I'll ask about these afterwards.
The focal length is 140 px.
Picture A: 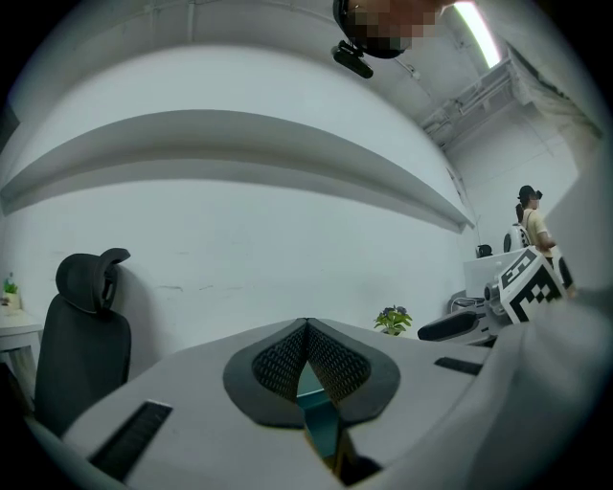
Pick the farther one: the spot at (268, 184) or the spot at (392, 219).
the spot at (392, 219)
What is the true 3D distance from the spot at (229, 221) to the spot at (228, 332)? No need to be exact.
32 centimeters
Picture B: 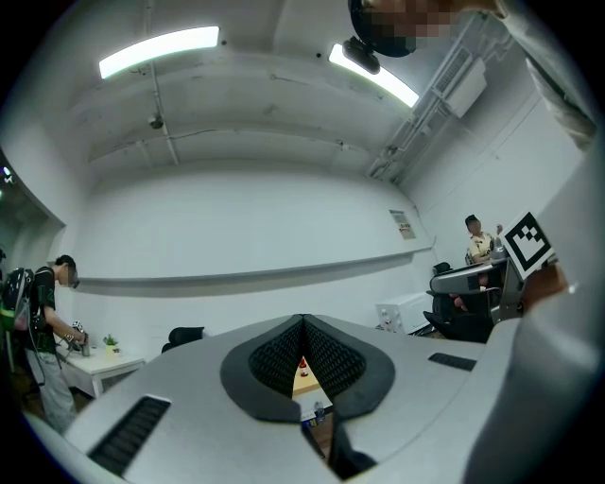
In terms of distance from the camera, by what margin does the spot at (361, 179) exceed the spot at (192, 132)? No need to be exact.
121 centimeters
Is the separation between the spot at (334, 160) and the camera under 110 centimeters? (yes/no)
no
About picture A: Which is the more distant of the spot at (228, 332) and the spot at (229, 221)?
the spot at (229, 221)
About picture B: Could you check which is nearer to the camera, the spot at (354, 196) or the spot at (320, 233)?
the spot at (320, 233)
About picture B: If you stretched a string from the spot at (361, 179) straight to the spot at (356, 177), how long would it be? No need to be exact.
10 centimeters
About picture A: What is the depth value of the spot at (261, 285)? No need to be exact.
40 centimeters
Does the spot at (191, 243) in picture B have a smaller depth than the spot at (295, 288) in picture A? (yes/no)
no
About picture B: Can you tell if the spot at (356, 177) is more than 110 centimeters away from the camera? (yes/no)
yes
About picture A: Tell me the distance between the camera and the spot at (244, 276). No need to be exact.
39 centimeters
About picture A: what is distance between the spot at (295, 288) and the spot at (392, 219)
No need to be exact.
63 centimeters
